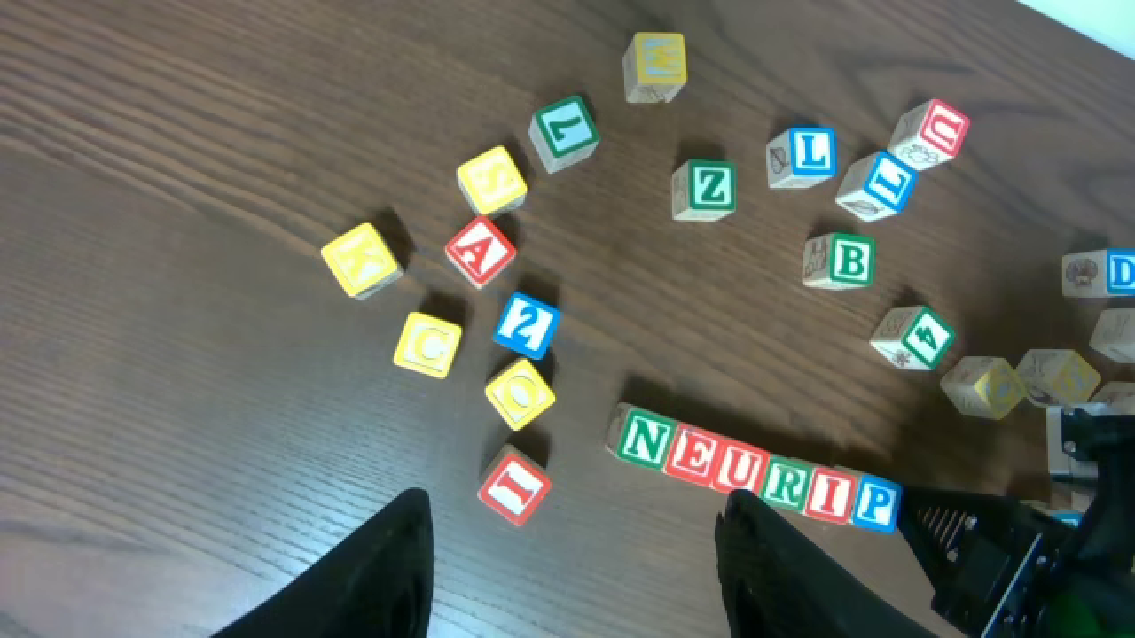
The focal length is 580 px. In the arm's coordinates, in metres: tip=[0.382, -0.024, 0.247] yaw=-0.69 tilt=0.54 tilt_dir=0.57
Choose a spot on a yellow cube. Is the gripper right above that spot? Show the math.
Yellow cube: pixel (518, 392)
Spot straight below the gripper: (493, 404)
Offset right in the image ≈ 0.014 m
Offset up in the image ≈ 0.006 m
Image right, in the arm's axes = (cos(yaw), sin(yaw)) = (cos(-0.69), sin(-0.69)) = (0.771, -0.637)
Image up, in the arm's axes = (-sin(yaw), cos(yaw)) = (0.637, 0.771)
Move = offset right × image right + offset up × image up = 0.014 × (0.771, -0.637) + 0.006 × (0.637, 0.771) = (0.015, -0.004) m
Target = tip + move = (0.382, -0.024) + (0.015, -0.004) = (0.397, -0.028) m
Length of the move = √(0.015² + (-0.004)²) = 0.016 m
Lined up (within 0.02 m)? 0.016 < 0.02, so yes
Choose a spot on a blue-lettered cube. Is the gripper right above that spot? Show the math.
Blue-lettered cube: pixel (802, 158)
Spot straight below the gripper: (493, 404)
Offset right in the image ≈ 0.184 m
Offset up in the image ≈ 0.148 m
Image right, in the arm's axes = (cos(yaw), sin(yaw)) = (cos(-0.69), sin(-0.69)) = (0.771, -0.637)
Image up, in the arm's axes = (-sin(yaw), cos(yaw)) = (0.637, 0.771)
Move = offset right × image right + offset up × image up = 0.184 × (0.771, -0.637) + 0.148 × (0.637, 0.771) = (0.236, -0.003) m
Target = tip + move = (0.382, -0.024) + (0.236, -0.003) = (0.618, -0.027) m
Length of the move = √(0.236² + (-0.003)²) = 0.236 m
Lined up (within 0.02 m)? 0.236 ≥ 0.02, so no
